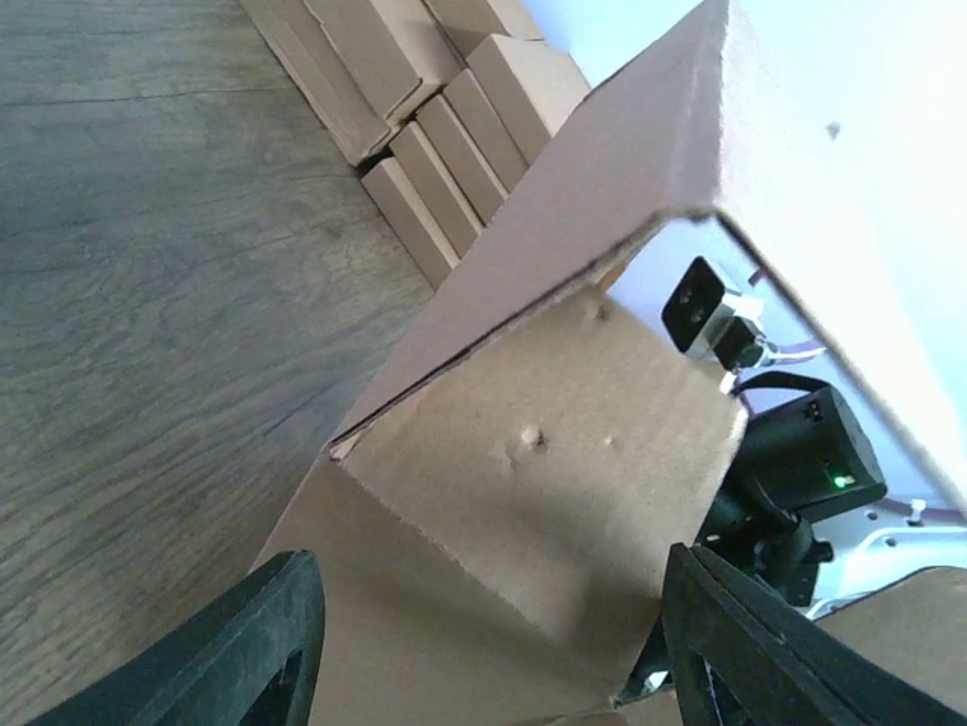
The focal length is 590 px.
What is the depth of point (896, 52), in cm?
54.9
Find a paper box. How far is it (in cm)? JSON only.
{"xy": [287, 26], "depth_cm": 51.2}
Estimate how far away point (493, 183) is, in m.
0.523
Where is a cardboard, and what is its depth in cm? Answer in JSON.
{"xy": [414, 152], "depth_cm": 53.4}
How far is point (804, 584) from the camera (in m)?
0.369
